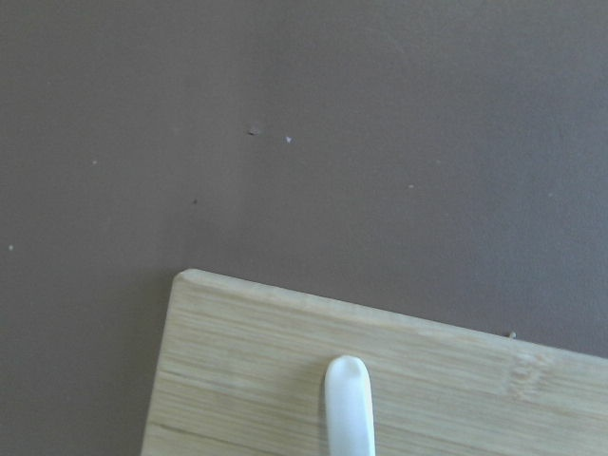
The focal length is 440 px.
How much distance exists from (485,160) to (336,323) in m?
0.09

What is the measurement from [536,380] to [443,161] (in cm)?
9.4

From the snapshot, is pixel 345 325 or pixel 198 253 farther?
pixel 198 253

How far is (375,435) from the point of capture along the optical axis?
0.17 metres

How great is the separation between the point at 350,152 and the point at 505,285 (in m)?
0.09

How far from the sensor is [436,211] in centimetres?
18.7

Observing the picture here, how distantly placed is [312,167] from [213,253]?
0.191 feet

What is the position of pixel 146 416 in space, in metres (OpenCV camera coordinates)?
(-0.073, 0.088, 0.203)

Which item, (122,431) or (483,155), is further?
(122,431)

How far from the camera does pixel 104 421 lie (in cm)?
20.5

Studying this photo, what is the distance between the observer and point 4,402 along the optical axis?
0.688 feet

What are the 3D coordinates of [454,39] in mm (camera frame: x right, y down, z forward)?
(62, -78, 183)

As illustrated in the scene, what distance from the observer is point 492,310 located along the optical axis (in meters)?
0.19

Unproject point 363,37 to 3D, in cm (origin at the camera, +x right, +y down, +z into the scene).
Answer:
(2.5, -8.0, 18.6)

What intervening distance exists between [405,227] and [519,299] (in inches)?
2.23

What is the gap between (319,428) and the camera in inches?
6.93

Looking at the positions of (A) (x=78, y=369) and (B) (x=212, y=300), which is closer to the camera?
(B) (x=212, y=300)

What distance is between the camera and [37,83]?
200mm

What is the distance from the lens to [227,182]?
0.638 feet

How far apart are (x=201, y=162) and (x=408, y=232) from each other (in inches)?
3.77

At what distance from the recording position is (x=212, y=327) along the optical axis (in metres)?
0.18
